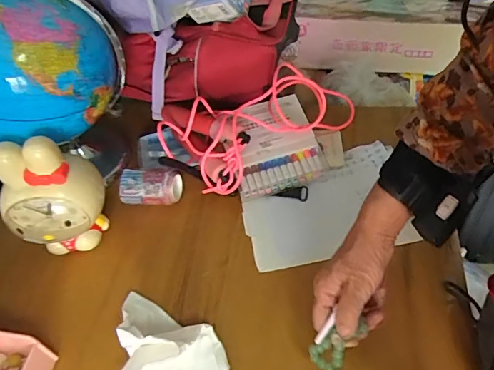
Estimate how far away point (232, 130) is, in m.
0.65
